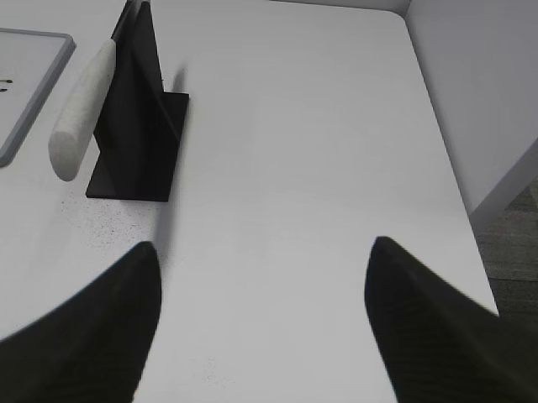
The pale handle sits 258 mm from the camera.
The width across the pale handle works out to 23 mm.
